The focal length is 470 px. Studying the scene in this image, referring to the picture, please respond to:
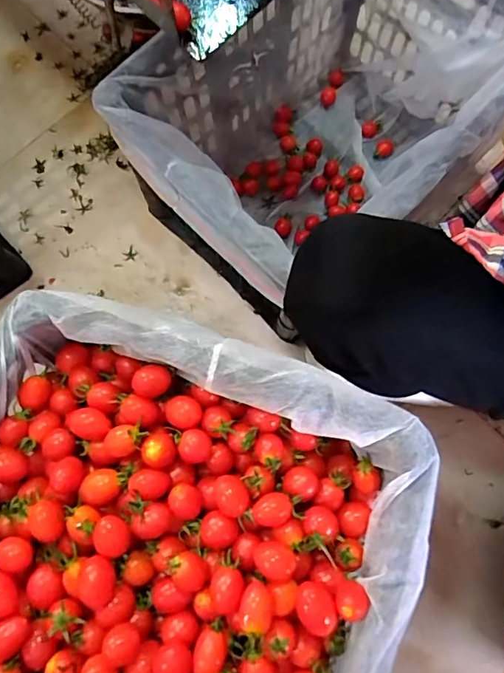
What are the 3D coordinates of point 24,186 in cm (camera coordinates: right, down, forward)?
(-37.0, -24.5, 75.9)

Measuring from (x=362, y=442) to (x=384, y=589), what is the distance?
0.313 feet

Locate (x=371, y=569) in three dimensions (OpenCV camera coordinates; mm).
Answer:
(86, 166, 352)

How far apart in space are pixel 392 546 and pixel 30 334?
1.010ft

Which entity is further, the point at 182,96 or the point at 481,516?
the point at 481,516

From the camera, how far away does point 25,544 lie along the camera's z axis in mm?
359

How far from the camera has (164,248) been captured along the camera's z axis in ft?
2.46

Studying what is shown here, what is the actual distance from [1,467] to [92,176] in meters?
0.54

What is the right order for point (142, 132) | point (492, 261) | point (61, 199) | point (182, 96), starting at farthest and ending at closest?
point (61, 199)
point (182, 96)
point (142, 132)
point (492, 261)

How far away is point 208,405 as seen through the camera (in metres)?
0.38

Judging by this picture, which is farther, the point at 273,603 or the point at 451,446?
the point at 451,446

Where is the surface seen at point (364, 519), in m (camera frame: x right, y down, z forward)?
(0.086, 0.139, 0.373)

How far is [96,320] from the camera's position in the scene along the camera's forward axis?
364mm

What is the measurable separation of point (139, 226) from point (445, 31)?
52.7 cm

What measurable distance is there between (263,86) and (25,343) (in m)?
0.53

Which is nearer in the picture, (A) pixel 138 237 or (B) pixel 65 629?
(B) pixel 65 629

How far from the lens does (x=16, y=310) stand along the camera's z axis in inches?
14.16

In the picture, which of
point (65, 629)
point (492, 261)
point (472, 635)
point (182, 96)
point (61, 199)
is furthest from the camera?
point (61, 199)

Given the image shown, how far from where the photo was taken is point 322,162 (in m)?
0.73

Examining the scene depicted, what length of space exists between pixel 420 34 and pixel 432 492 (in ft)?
2.02

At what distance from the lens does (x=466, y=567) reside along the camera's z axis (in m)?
0.69

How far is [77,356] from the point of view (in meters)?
0.40

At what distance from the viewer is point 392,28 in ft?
2.16
